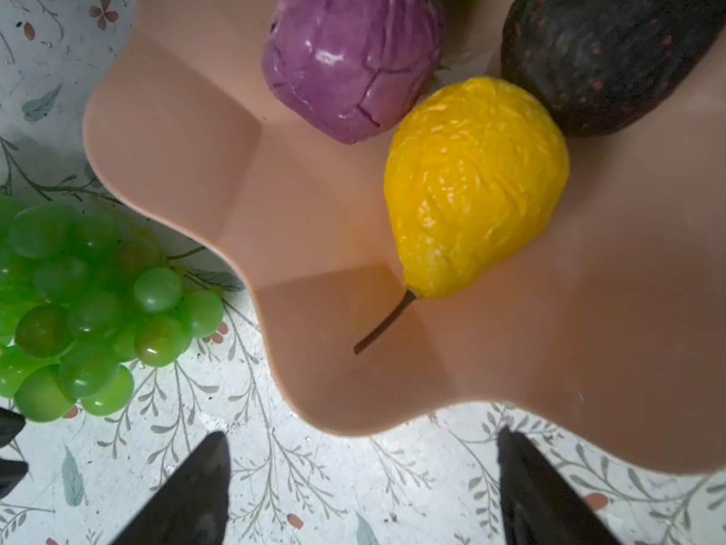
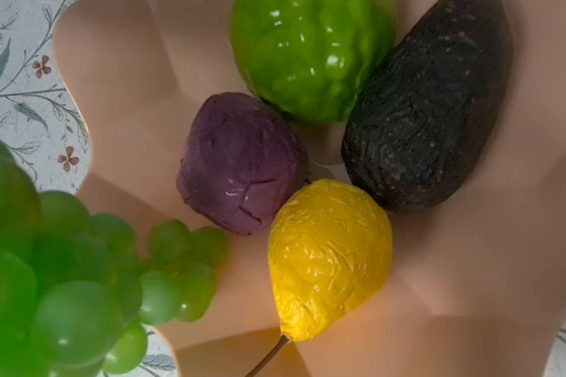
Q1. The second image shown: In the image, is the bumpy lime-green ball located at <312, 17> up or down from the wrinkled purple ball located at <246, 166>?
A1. up

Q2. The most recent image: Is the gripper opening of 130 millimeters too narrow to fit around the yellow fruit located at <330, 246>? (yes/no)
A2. no

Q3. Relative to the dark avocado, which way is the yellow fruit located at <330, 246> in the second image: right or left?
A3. left

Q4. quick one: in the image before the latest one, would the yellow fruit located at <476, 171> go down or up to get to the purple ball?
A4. up

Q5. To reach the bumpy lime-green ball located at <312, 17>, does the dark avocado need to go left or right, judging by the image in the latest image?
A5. left

